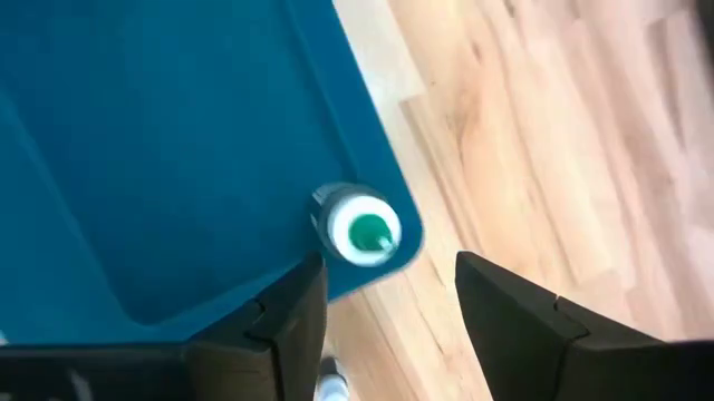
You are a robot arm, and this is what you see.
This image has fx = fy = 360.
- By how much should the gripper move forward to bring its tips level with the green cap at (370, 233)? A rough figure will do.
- 0.03 meters.
